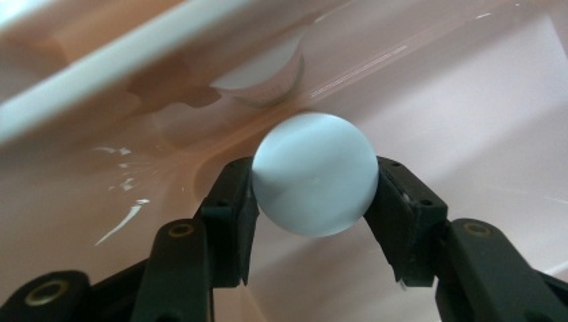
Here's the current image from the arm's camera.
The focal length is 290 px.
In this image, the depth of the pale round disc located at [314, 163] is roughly 0.090 meters.
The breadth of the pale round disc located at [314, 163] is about 0.040 meters.
